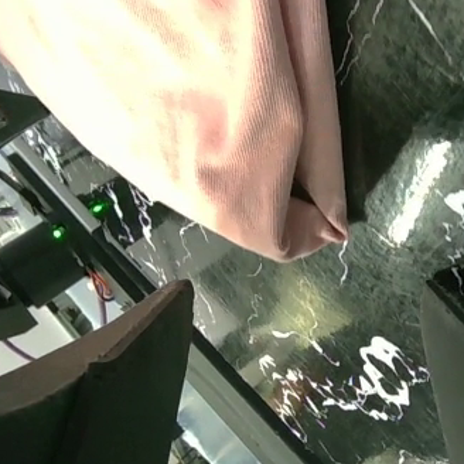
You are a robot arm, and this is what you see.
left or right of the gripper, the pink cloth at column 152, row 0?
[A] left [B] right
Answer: [A] left
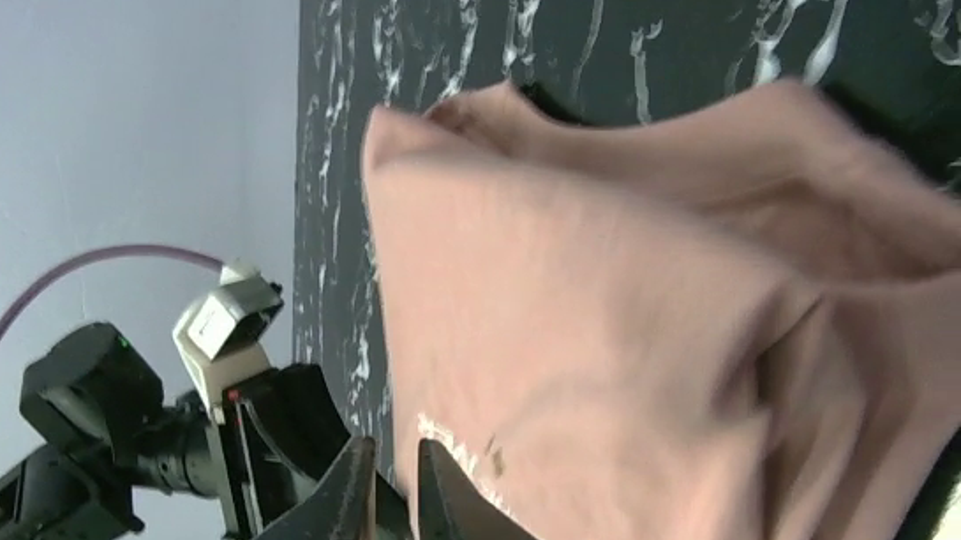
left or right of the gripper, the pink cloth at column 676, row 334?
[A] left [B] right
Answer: [B] right
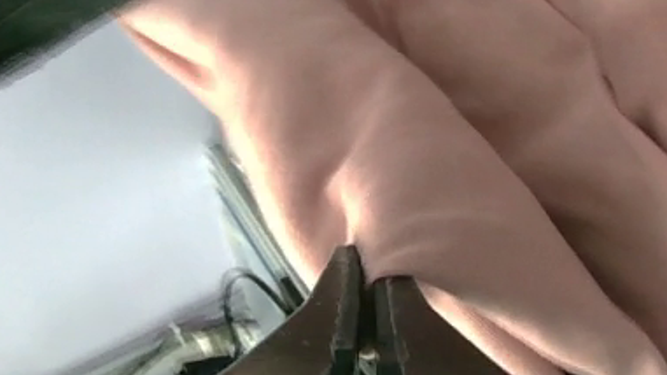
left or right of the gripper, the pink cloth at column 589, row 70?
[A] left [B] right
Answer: [B] right
